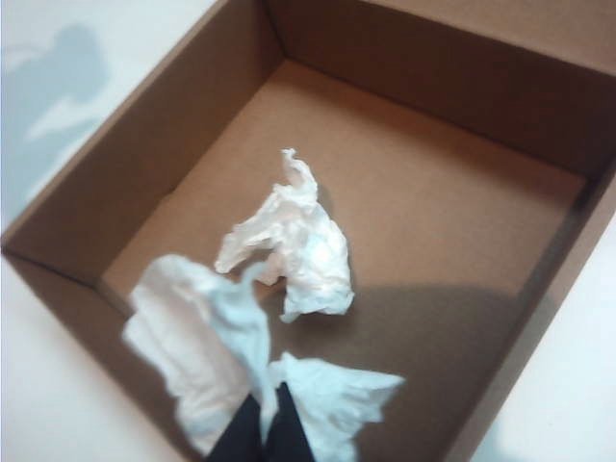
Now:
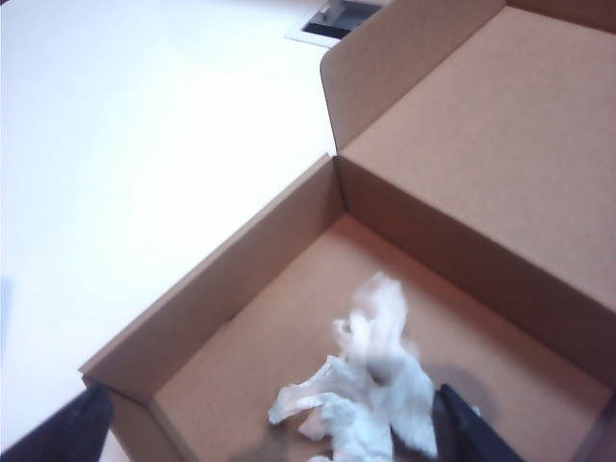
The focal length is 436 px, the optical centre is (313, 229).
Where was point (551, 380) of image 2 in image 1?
[518, 183]
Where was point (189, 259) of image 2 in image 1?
hidden
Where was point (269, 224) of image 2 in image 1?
[190, 65]
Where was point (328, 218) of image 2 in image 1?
[265, 65]
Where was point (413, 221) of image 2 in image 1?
[353, 36]
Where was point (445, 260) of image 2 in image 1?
[394, 78]
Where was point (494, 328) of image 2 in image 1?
[454, 144]
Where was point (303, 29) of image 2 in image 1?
out of view
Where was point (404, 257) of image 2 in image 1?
[353, 92]
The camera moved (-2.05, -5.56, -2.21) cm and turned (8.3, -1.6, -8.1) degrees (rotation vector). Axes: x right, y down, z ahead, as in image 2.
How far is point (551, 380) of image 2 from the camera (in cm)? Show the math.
Same point in image 1: (518, 183)
Lens distortion: small
Without the rotation = (518, 183) rotated by (-8.3, 1.6, 8.1) degrees = (533, 277)
Disparity in y = 277 - 380 = -103 px
Pixels from centre = 277 - 229 = 48 px
Depth = (focal length * move down - pixels from centre * move ahead) / disparity = (436 * (-5.56) - 48 * (-2.21)) / (-103) = (-2424.16 - (-106.08)) / (-103) = -2318.08 / (-103) = 22.5 cm
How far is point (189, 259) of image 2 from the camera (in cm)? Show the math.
Same point in image 1: hidden, so can't triangulate
Depth by eye ~ 32.3 cm
